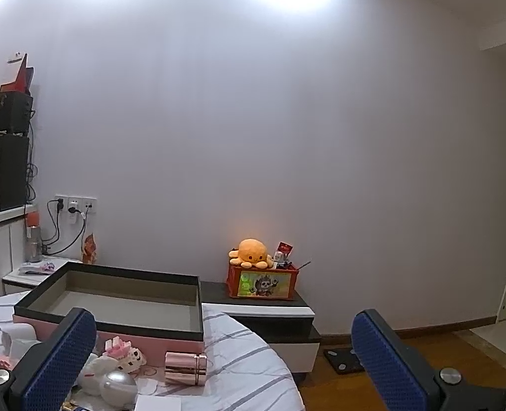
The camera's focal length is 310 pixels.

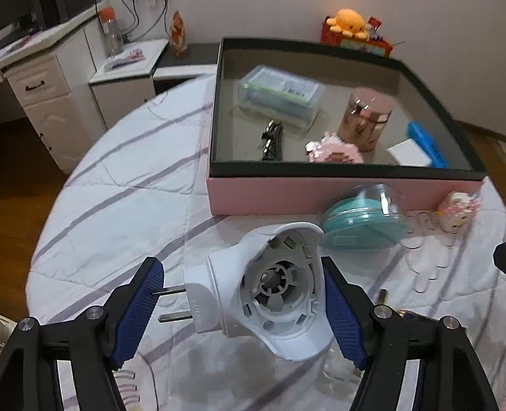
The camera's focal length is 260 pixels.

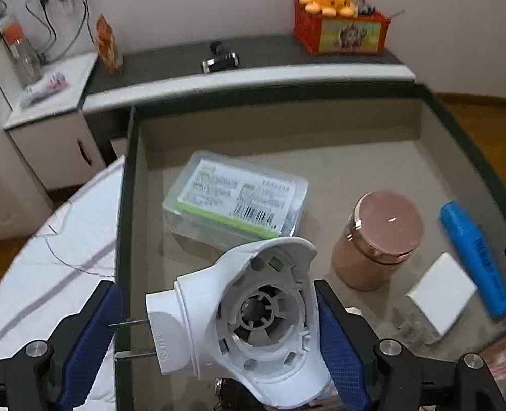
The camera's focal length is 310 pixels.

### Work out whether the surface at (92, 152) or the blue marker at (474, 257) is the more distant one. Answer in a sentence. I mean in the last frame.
Measured from the camera, the farther of the surface at (92, 152) and the blue marker at (474, 257) is the surface at (92, 152).

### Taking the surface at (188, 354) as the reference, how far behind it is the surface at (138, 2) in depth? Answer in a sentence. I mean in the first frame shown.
The depth of the surface at (138, 2) exceeds that of the surface at (188, 354) by 3.4 ft.

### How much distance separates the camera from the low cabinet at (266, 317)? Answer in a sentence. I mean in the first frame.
The estimated depth of the low cabinet at (266, 317) from the camera is 4.2 ft.

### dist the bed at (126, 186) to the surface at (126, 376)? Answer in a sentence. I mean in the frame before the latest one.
The segment joining the bed at (126, 186) and the surface at (126, 376) has a length of 0.5 ft.

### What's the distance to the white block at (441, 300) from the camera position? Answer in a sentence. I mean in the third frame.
The white block at (441, 300) lies at roughly 0.6 ft from the camera.

